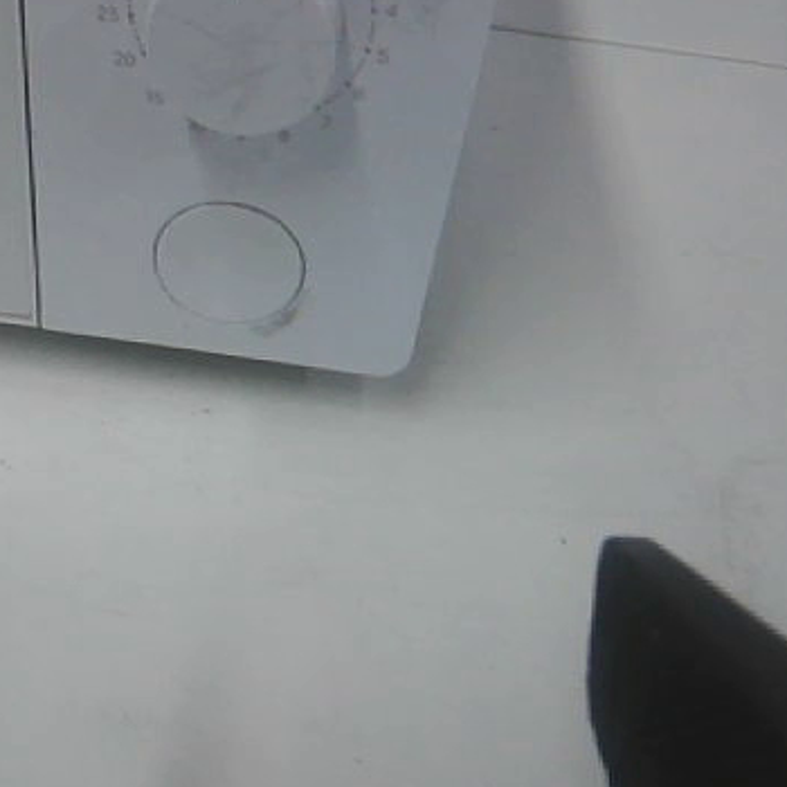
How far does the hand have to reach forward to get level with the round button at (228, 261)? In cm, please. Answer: 14.9 cm
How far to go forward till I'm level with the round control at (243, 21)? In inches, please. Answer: 4.4 in
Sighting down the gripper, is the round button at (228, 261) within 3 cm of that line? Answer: yes
